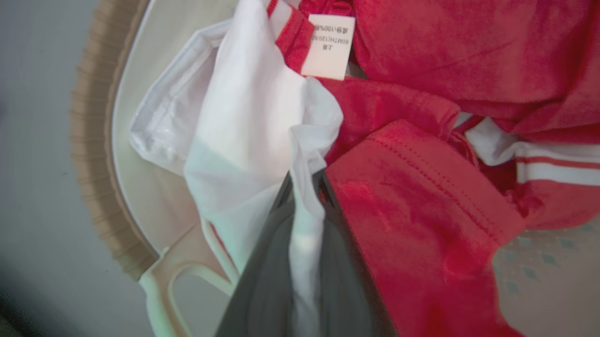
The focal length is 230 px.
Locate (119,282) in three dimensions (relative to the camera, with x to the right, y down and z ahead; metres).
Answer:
(-0.259, 0.150, 0.312)

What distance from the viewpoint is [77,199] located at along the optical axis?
0.285 meters

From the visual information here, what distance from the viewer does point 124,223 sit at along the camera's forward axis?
0.103 m

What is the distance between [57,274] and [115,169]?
0.383 metres

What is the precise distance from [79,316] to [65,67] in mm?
371

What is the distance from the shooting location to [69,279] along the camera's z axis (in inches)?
12.60

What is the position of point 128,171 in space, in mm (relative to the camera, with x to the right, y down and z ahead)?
(-84, -3, 108)

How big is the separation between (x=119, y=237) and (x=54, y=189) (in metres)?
0.308

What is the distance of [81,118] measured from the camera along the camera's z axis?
0.097 m

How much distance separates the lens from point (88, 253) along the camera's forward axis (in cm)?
30.5

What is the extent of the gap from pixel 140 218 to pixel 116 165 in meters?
0.028

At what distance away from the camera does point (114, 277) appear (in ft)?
1.021

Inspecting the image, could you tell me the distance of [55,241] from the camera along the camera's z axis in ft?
0.998

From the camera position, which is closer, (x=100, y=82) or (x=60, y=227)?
(x=100, y=82)

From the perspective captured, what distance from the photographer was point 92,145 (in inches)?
3.94
